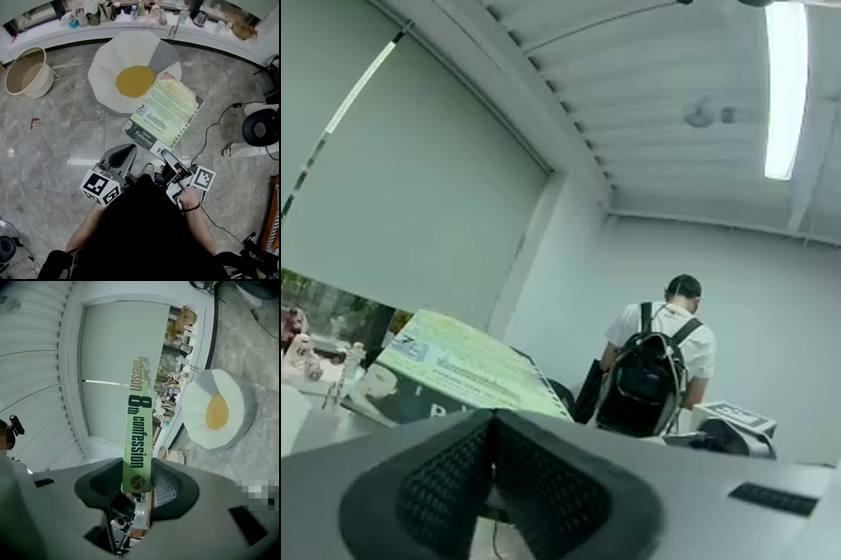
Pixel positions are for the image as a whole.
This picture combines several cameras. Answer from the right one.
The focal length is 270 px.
<question>Is the spot at (403, 465) nearer than 4.1 inches to the camera or not?</question>
<answer>Yes</answer>
<question>Estimate the camera's range to the spot at (423, 456). In inches, please. Leave out the unit.</question>
<answer>2.4</answer>
<question>What's the z-distance of the spot at (539, 34) from the camera in inches? Leave out the unit.</question>
<answer>46.0</answer>
<question>What depth would a depth sensor at the camera report for the spot at (366, 444) in inches? Leave out the unit.</question>
<answer>2.3</answer>
<question>How far is the spot at (571, 458) from me, looking through this camera in inches? Leave out the unit.</question>
<answer>2.8</answer>
<question>Find the real distance, not the image one, between the spot at (363, 463) and the spot at (336, 496). In inches, please. Leave out the unit.</question>
<answer>0.6</answer>
